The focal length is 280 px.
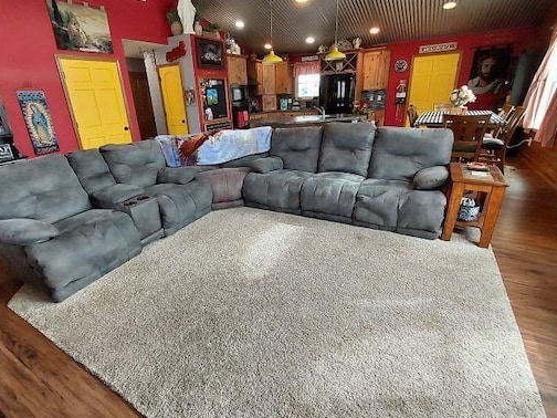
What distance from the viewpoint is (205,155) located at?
11.5 feet

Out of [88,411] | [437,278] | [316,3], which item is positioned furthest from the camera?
[316,3]

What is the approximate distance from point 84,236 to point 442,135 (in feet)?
10.7

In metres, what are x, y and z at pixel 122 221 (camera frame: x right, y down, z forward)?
(-1.31, 0.10, 2.26)

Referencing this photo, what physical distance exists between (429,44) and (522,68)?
2063mm

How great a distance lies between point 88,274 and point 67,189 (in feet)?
2.96

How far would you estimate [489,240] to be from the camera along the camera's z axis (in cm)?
250

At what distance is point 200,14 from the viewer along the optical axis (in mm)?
5630

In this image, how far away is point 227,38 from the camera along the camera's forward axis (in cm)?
654

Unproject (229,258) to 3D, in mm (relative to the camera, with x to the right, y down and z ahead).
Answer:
(-427, 405, 2383)

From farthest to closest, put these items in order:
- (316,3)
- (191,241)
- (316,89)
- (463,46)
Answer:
(316,89)
(463,46)
(316,3)
(191,241)

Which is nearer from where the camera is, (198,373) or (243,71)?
(198,373)

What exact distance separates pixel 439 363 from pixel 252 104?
7.95m

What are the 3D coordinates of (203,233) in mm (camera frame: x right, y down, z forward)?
(-759, 239, 2791)

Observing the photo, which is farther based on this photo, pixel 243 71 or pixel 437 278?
pixel 243 71

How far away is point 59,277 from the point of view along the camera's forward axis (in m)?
1.84

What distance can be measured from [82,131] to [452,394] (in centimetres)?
504

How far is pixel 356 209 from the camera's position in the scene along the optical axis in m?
2.81

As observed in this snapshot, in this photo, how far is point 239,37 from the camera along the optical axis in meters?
7.17

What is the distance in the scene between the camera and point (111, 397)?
1.34 m

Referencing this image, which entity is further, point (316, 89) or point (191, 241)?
point (316, 89)

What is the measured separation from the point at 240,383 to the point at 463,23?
25.7 ft

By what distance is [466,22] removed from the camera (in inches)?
240
